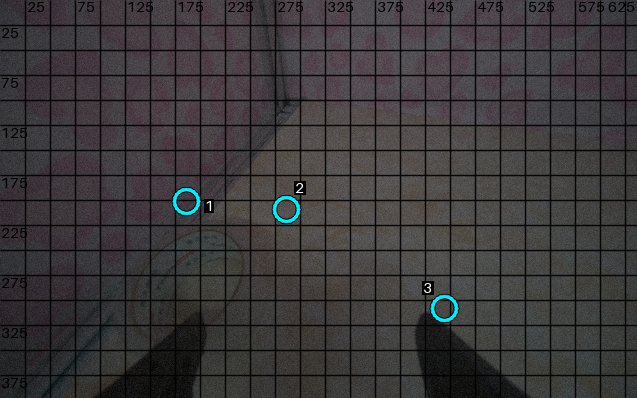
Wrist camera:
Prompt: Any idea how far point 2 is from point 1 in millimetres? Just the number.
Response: 176

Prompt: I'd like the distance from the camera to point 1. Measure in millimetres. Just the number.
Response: 337

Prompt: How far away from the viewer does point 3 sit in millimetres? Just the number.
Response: 183

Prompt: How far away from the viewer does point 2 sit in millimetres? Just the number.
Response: 261

